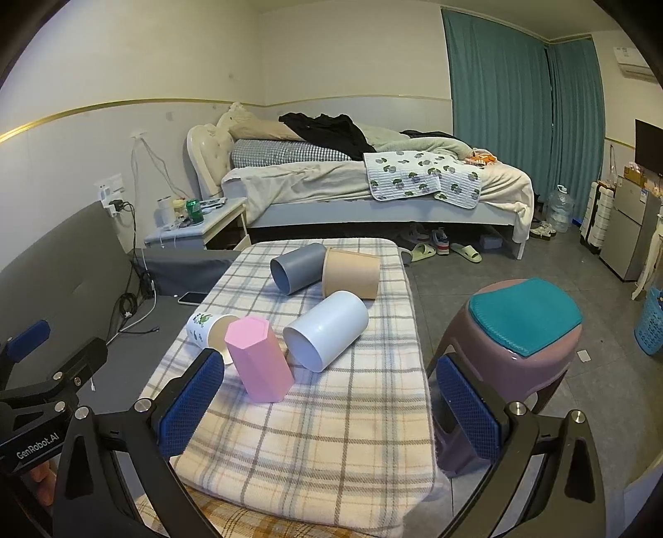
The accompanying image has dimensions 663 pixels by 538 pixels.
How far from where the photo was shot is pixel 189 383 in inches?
2.96

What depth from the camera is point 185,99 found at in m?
1.121

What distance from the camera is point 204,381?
0.085 meters

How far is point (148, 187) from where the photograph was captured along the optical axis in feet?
3.260

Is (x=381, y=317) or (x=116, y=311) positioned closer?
(x=381, y=317)

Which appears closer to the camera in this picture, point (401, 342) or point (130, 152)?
point (401, 342)

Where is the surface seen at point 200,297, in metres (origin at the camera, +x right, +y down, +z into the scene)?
(-0.456, 0.069, 0.809)

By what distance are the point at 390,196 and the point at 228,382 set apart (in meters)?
1.261

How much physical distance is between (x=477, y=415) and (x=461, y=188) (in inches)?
57.40

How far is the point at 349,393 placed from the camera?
11.12 inches

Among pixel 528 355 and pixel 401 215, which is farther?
pixel 401 215

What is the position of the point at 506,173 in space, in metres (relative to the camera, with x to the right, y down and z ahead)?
(1.056, -0.633, 1.179)

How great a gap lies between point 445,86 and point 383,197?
2.056m

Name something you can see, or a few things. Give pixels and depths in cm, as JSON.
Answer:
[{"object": "tan cup", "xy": [352, 273], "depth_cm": 39.5}, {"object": "grey cup", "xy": [298, 267], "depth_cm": 44.4}, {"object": "plain white cup", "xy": [327, 331], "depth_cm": 29.7}, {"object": "plaid-covered table", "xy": [332, 435], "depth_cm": 23.7}, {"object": "teal cushion", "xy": [522, 331], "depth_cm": 37.4}, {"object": "pink hexagonal cup", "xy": [259, 360], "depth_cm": 24.6}]

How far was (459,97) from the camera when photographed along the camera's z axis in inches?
81.39

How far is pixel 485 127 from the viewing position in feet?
7.224

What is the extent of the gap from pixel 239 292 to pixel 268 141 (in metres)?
1.415

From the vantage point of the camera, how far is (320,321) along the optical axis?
0.992 feet
